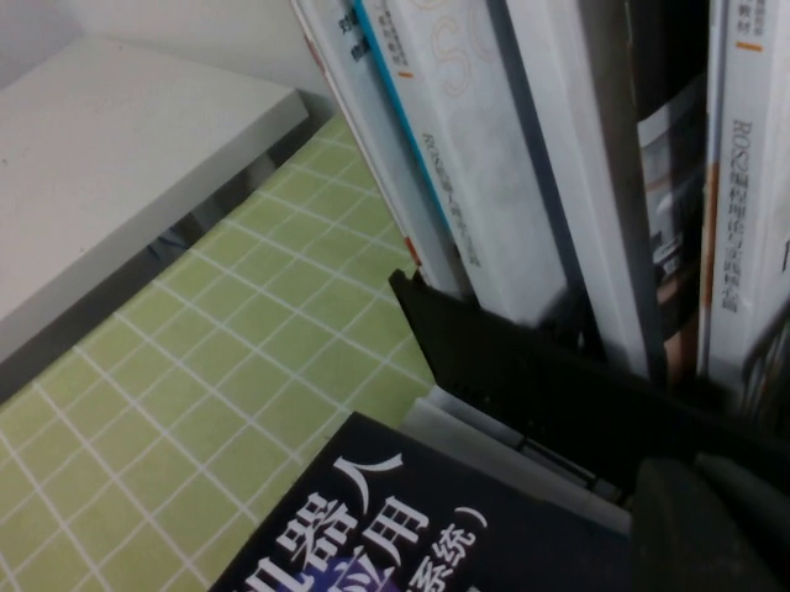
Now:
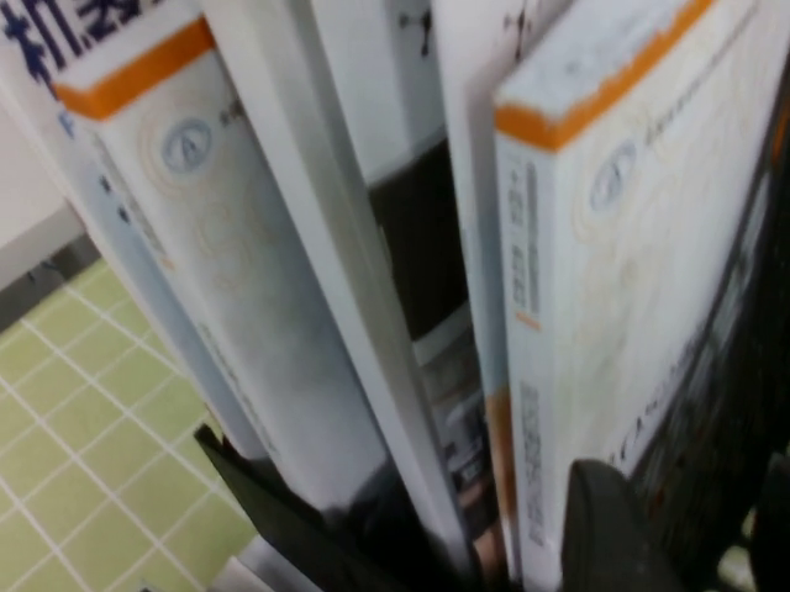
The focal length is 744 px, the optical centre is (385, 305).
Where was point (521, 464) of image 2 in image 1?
[723, 219]
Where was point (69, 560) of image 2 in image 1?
[267, 428]
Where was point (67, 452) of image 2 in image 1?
[248, 345]
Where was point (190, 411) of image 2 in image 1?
[352, 302]
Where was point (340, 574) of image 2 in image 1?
[532, 384]
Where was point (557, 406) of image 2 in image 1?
[768, 136]
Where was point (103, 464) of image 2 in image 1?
[281, 351]
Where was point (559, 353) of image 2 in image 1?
[775, 76]
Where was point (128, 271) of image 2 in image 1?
[356, 104]
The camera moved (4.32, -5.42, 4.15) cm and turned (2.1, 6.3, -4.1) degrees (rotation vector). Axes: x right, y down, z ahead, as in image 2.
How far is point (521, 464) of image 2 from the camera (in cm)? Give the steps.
In image 1: (723, 219)
Lens distortion: small
Without the rotation = (723, 219) rotated by (-2.1, -6.3, 4.1) degrees = (632, 270)
Shift in y = 270 - 464 = -194 px
Pixels from centre = 270 - 305 = -35 px
Depth = (focal length * move down - pixels from centre * move ahead) / shift = (744 * (-5.42) - (-35) * 4.15) / (-194) = (-4032.48 - (-145.25)) / (-194) = -3887.23 / (-194) = 20.0 cm
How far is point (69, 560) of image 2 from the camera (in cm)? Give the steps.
In image 1: (267, 428)
Lens distortion: small
Without the rotation = (267, 428) rotated by (-2.1, -6.3, 4.1) degrees = (170, 448)
Shift in y = 448 - 560 = -112 px
Pixels from centre = 448 - 305 = 143 px
Depth = (focal length * move down - pixels from centre * move ahead) / shift = (744 * (-5.42) - 143 * 4.15) / (-112) = (-4032.48 - 593.45) / (-112) = -4625.93 / (-112) = 41.3 cm
